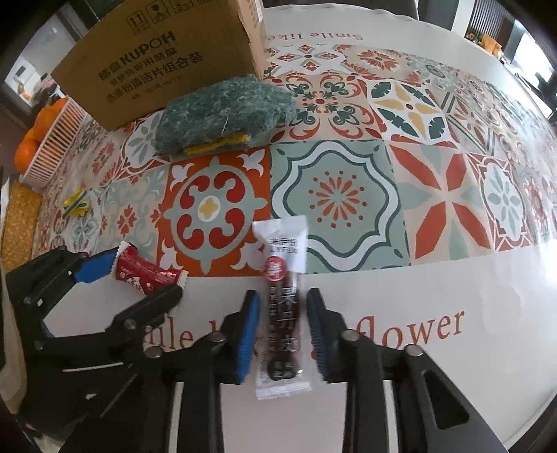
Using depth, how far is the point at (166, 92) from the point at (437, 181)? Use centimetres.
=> approx. 27.7 centimetres
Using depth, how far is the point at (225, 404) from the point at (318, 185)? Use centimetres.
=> approx. 17.0 centimetres
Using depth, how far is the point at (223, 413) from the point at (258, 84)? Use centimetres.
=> approx. 25.9 centimetres
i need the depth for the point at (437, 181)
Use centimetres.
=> approx. 13.3 centimetres
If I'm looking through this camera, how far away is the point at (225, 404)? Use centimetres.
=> approx. 11.6 centimetres
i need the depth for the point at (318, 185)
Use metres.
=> approx. 0.144 metres
